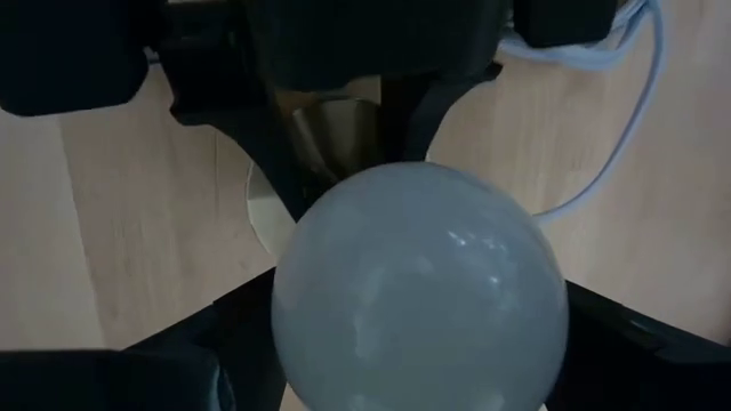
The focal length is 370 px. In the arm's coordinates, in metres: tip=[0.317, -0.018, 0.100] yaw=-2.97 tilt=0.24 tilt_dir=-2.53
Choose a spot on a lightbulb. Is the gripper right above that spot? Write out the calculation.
Lightbulb: pixel (422, 284)
Where the gripper would land: (404, 270)
Error right in the image: about -0.010 m (measured in the arm's xy plane; from this camera angle, the point appears right of the landing spot)
Error up in the image: about 0.016 m (measured in the arm's xy plane; from this camera angle, the point appears below the landing spot)
Image right, in the arm's axes = (cos(yaw), sin(yaw)) = (cos(-2.97), sin(-2.97)) = (-0.985, -0.171)
Image up, in the arm's axes = (-sin(yaw), cos(yaw)) = (0.171, -0.985)
Move = error right * image right + error up * image up = -0.010 * (-0.985, -0.171) + 0.016 * (0.171, -0.985) = (0.013, -0.014) m
Goal = tip + move = (0.317, -0.018) + (0.013, -0.014) = (0.330, -0.032) m
Length of the move = sqrt(0.013^2 + (-0.014)^2) = 0.019 m
Lined up (within 0.02 m)? 0.019 < 0.02, so yes
